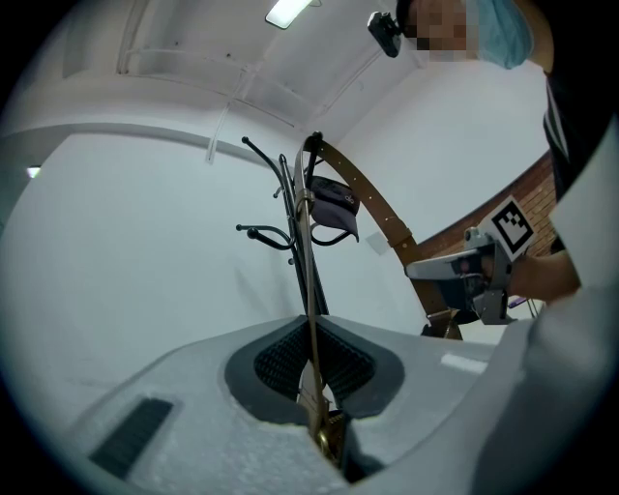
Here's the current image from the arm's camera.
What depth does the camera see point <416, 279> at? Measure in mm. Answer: 185 millimeters
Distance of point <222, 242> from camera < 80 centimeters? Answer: yes
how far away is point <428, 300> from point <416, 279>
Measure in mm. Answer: 42 millimeters
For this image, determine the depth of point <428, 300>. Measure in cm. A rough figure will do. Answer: 18 centimeters
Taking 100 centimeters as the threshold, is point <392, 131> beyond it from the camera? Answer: yes
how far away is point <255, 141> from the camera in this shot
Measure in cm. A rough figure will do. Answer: 90 centimeters
